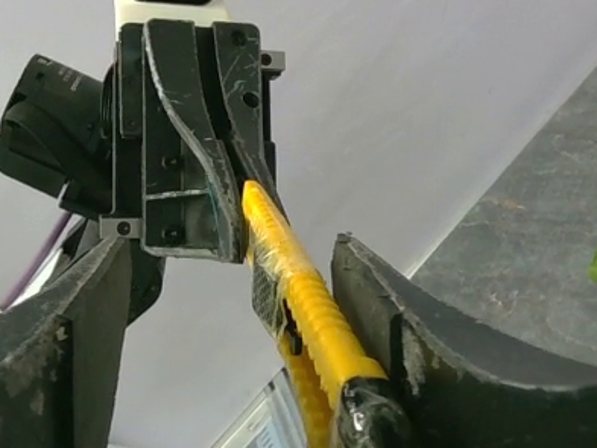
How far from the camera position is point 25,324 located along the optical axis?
0.296ft

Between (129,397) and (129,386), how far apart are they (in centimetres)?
1.8

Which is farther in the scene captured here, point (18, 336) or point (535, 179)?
point (535, 179)

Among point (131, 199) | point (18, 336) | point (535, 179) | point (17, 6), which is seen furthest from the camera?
point (535, 179)

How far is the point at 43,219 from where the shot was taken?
2.289ft

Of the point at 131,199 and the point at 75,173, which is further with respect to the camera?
the point at 75,173

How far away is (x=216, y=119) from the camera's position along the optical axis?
24.1cm

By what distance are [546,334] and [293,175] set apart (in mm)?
343

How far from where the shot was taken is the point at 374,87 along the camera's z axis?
2.485 feet

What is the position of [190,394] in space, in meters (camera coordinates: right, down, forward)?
(-0.156, 0.244, 0.861)

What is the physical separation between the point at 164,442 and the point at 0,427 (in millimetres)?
883

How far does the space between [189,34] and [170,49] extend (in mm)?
12

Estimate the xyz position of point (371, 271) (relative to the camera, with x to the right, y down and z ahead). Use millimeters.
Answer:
(14, 9, 121)

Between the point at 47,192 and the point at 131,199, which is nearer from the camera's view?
the point at 131,199

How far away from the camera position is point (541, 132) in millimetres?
756

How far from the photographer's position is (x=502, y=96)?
0.811 m

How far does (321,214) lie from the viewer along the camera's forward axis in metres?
0.806

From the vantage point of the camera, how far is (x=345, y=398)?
9.1 cm

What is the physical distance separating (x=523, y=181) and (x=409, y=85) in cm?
18.1

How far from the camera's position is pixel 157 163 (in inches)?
9.41

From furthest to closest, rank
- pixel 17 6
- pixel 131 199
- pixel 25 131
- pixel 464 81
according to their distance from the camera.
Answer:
pixel 464 81 → pixel 17 6 → pixel 25 131 → pixel 131 199

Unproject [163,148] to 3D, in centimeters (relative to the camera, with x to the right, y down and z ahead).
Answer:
(-5.6, -3.1, 24.1)

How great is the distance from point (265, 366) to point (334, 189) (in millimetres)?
282
